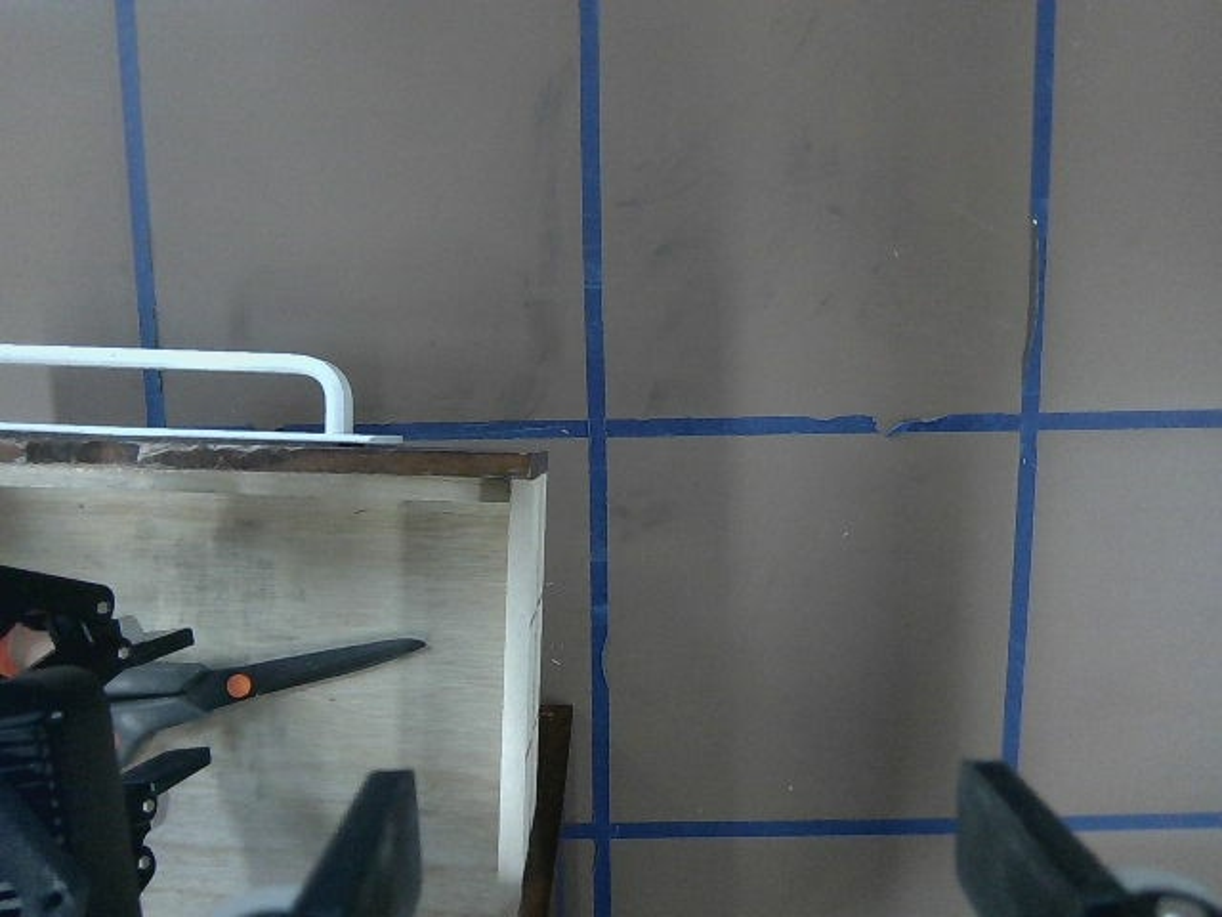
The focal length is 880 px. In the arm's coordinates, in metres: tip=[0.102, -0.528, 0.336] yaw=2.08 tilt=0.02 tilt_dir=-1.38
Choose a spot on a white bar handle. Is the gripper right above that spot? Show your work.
White bar handle: at (23, 354)
Where the gripper would land: (649, 510)
Error right in the image ≈ -0.244 m
Error up in the image ≈ 0.087 m
Image right, in the arm's axes = (cos(yaw), sin(yaw)) = (cos(2.08), sin(2.08)) = (-0.487, 0.873)
Image up, in the arm's axes = (-sin(yaw), cos(yaw)) = (-0.873, -0.487)
Move = error right × image right + error up × image up = -0.244 × (-0.487, 0.873) + 0.087 × (-0.873, -0.487) = (0.043, -0.255) m
Goal = tip + move = (0.102, -0.528) + (0.043, -0.255) = (0.145, -0.783) m
Length of the move = √(0.043² + (-0.255)²) = 0.259 m
Lined up (within 0.02 m)? 0.259 ≥ 0.02, so no
